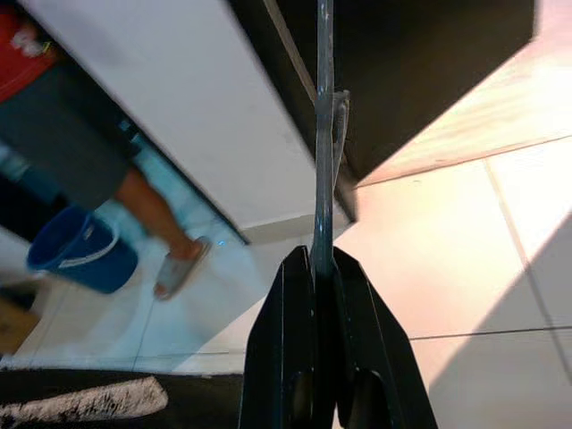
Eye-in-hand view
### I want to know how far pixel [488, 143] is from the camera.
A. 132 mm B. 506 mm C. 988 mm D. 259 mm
C.

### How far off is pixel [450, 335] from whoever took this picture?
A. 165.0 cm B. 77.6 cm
B.

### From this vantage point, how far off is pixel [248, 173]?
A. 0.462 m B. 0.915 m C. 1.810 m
B.

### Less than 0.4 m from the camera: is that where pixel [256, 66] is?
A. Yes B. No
B.

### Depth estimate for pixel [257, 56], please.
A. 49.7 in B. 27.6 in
B.

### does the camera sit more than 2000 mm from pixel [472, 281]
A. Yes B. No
B.

